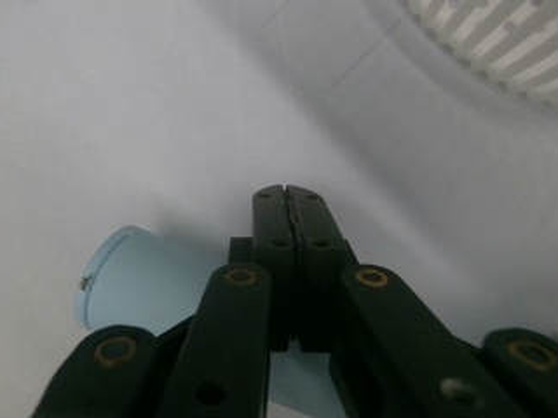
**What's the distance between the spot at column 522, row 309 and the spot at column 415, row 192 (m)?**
0.047 m

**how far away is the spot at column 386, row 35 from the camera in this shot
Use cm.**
12.4 cm

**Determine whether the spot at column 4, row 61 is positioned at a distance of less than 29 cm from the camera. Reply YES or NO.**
YES

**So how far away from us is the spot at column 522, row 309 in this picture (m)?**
0.119 m

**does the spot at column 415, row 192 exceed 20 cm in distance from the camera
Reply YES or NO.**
NO

